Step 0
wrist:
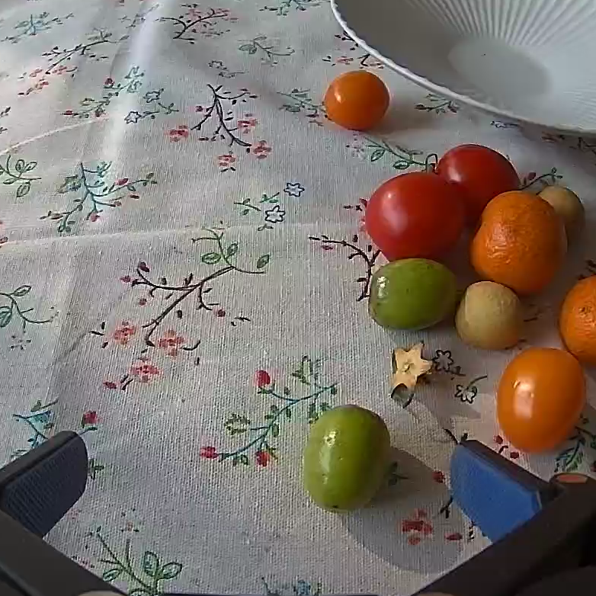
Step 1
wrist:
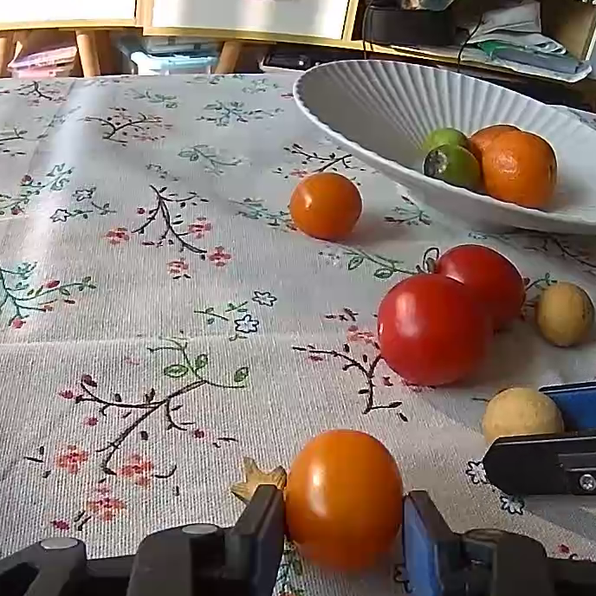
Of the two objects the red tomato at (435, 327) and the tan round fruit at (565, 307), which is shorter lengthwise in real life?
The tan round fruit.
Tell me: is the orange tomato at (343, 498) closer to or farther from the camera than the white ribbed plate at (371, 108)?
Closer.
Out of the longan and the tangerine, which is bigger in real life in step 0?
The tangerine.
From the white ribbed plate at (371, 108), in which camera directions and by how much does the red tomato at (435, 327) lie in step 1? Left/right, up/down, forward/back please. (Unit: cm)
1.2 centimeters right; 13.4 centimeters down; 14.9 centimeters back.
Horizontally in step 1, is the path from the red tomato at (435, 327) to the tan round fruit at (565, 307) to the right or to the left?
Right.
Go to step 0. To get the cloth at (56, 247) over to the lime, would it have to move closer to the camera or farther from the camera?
Closer.
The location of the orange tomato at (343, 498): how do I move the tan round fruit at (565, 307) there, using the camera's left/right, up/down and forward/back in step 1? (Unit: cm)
8.6 centimeters left; 5.1 centimeters down; 9.8 centimeters back.
